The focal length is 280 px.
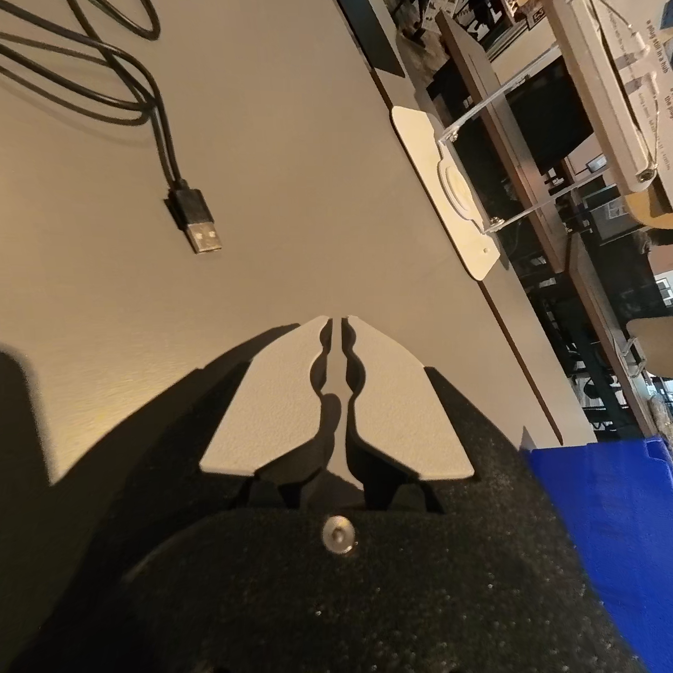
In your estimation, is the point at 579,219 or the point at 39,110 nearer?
the point at 39,110

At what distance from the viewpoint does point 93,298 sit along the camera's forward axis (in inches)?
4.04

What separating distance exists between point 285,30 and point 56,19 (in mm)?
175

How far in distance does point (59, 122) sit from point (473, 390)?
31.7 cm

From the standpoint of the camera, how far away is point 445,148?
386 millimetres

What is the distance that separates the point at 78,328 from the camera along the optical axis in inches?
3.84

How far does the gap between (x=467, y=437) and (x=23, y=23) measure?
21.9cm

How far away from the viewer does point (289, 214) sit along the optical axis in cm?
17.7

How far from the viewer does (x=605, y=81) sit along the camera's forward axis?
279 mm

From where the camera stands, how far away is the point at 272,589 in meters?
0.042

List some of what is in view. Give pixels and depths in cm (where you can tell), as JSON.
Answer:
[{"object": "cable plug", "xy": [199, 225]}, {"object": "desk", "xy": [291, 182], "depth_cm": 18.6}]

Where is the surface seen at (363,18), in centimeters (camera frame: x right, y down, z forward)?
(3.3, -38.9, 34.5)

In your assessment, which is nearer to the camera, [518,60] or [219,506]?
[219,506]

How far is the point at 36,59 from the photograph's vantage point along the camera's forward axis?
0.111 metres

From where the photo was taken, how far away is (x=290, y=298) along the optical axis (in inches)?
6.29

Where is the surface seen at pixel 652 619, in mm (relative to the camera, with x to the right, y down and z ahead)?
(183, 164, 164)

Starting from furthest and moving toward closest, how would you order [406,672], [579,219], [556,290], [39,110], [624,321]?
[579,219] > [624,321] > [556,290] > [39,110] > [406,672]

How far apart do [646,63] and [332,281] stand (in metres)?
0.393
